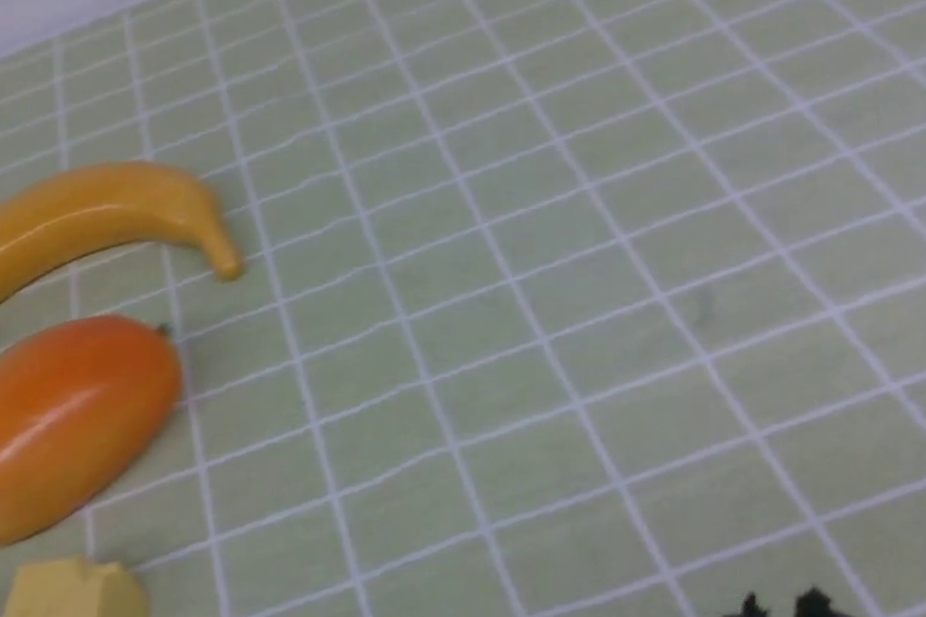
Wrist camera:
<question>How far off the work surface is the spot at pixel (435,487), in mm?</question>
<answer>It's 0 mm up.</answer>
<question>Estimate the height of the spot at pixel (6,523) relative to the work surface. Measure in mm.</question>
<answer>Its height is 20 mm.</answer>
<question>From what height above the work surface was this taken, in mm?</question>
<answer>It's 315 mm up.</answer>
